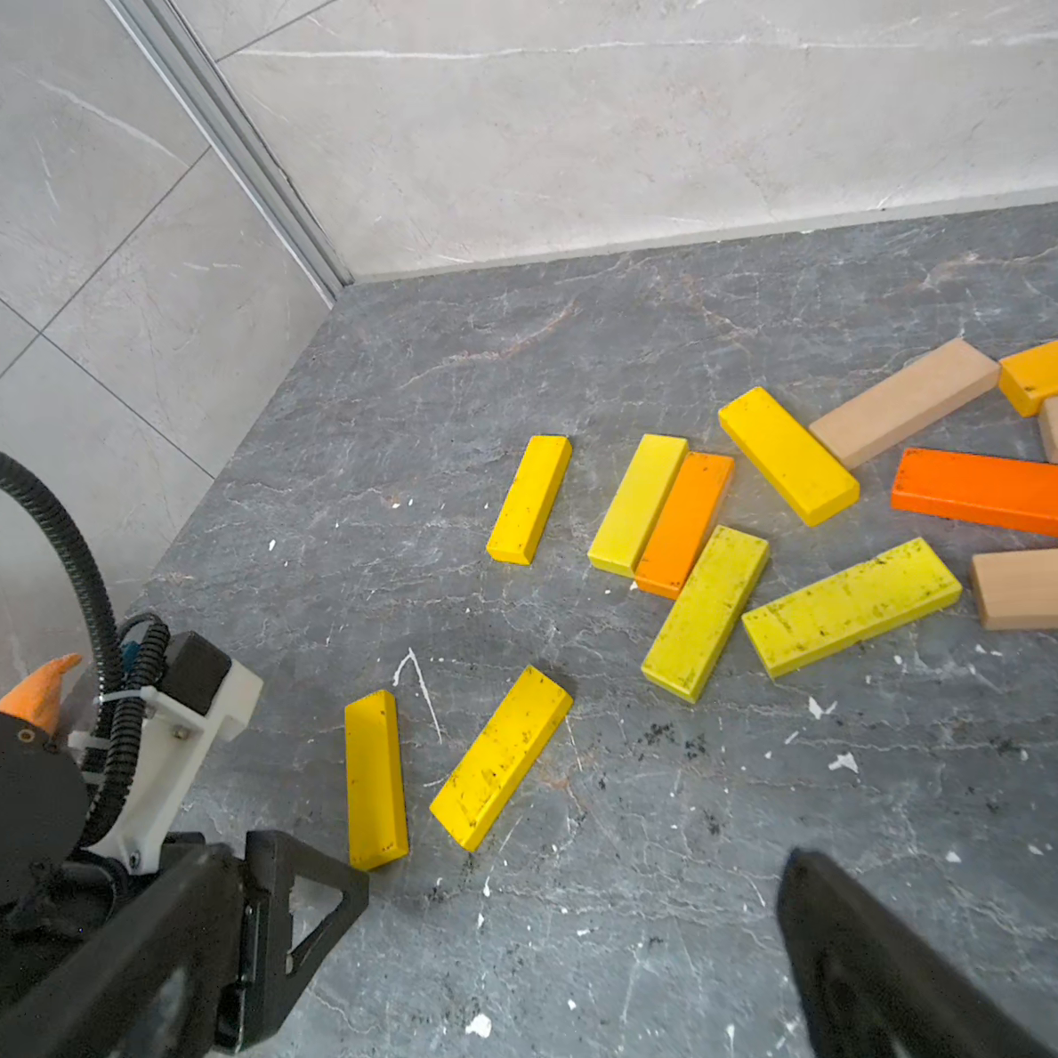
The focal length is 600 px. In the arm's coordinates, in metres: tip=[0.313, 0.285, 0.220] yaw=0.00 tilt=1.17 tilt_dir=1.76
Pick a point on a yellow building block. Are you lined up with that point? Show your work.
Yellow building block: pixel (503, 754)
Spot straight below the gripper: (723, 975)
Offset right in the image ~ -0.092 m
Offset up in the image ~ 0.091 m
Image right, in the arm's axes = (cos(yaw), sin(yaw)) = (cos(0.00), sin(0.00)) = (1.000, 0.000)
Image up, in the arm's axes = (-sin(yaw), cos(yaw)) = (0.000, 1.000)
Move = offset right * image right + offset up * image up = -0.092 * (1.000, 0.000) + 0.091 * (0.000, 1.000) = (-0.092, 0.091) m
Target = tip + move = (0.313, 0.285) + (-0.092, 0.091) = (0.221, 0.376) m
Length of the move = sqrt((-0.092)**2 + 0.091**2) = 0.129 m
Lined up (within 0.02 m)? 0.129 >= 0.02, so no
